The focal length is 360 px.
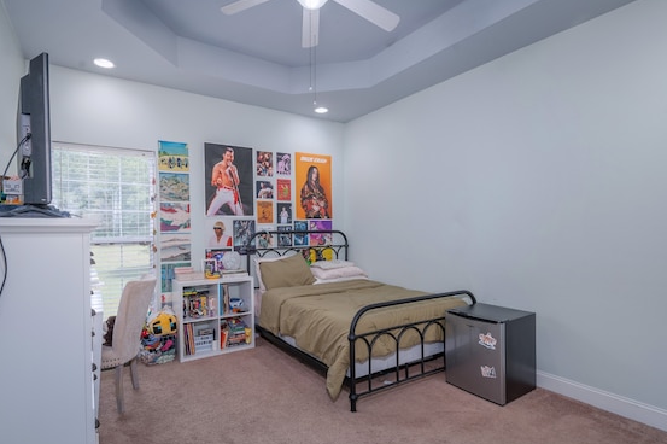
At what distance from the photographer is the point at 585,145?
107 inches

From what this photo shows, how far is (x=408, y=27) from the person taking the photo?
10.8ft

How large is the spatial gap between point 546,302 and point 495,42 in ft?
6.99

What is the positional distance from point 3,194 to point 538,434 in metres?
3.05

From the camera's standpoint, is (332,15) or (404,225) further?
(404,225)

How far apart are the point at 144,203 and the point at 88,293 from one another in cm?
276

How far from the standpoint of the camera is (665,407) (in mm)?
2312

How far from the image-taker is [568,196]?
2.80 m

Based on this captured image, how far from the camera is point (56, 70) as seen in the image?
320 centimetres

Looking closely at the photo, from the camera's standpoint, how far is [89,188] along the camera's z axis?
11.0 feet

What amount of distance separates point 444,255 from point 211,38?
3103mm

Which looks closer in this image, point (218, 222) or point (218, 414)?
point (218, 414)

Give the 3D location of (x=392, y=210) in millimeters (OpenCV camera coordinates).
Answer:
(708, -131, 4373)

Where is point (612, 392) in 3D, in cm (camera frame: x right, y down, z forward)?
(194, 120, 253)

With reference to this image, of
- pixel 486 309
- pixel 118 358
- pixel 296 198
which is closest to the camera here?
pixel 118 358

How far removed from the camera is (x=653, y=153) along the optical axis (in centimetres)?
243

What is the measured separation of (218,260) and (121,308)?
1.65 metres

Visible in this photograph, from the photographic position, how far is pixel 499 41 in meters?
2.99

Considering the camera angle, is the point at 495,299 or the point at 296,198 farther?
the point at 296,198

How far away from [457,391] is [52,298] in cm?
272

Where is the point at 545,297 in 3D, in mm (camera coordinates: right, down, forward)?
(1691, 608, 2907)

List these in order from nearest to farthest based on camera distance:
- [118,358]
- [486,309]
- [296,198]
[118,358]
[486,309]
[296,198]

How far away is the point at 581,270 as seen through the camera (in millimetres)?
2719
